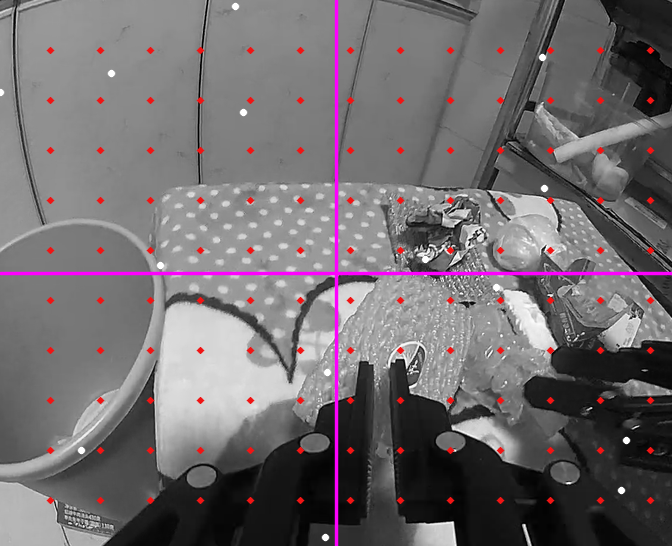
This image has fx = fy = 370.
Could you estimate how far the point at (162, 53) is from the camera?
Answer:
About 22.2 inches
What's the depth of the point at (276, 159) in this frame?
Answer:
About 35.2 inches
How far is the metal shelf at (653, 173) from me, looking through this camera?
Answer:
About 23.5 inches
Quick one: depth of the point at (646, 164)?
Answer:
About 23.8 inches
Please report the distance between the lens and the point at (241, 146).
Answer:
About 32.1 inches
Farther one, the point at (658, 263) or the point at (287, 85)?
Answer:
The point at (287, 85)
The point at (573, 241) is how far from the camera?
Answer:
About 15.1 inches
